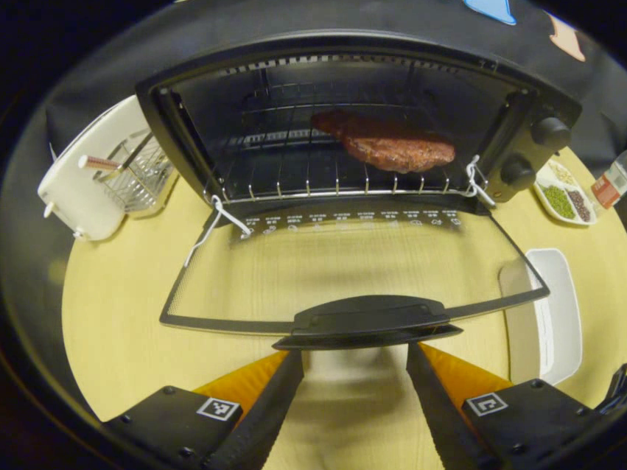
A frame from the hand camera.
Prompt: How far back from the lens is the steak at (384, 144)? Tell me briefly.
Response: Measured from the camera, the steak at (384, 144) is 0.164 m away.

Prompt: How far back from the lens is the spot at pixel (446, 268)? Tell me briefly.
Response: Measured from the camera, the spot at pixel (446, 268) is 0.189 m away.

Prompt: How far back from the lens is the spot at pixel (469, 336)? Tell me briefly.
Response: Measured from the camera, the spot at pixel (469, 336) is 0.153 m away.

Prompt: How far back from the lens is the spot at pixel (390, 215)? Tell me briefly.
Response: Measured from the camera, the spot at pixel (390, 215) is 0.225 m away.

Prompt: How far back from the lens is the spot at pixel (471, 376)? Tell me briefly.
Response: Measured from the camera, the spot at pixel (471, 376) is 0.074 m away.

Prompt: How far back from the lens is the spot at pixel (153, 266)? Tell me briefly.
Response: Measured from the camera, the spot at pixel (153, 266) is 0.239 m away.

